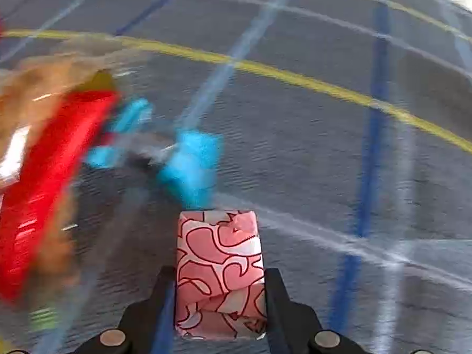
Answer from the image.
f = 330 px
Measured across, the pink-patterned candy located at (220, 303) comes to 3cm.
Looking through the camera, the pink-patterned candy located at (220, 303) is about 10cm away.
